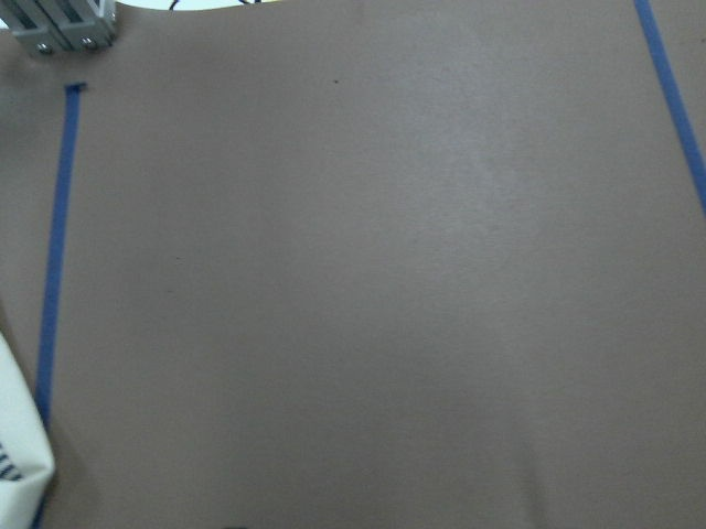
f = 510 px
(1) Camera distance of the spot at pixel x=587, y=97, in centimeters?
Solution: About 33.1 centimeters from the camera.
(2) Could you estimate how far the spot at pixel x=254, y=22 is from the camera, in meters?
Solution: It's about 0.371 meters away.
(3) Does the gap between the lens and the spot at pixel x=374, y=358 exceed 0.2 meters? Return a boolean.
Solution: True
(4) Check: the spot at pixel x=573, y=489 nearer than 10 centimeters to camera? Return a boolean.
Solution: False
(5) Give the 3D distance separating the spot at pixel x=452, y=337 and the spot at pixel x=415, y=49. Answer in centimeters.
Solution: roughly 20.2 centimeters
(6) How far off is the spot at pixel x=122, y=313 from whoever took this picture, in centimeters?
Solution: Around 30.4 centimeters.
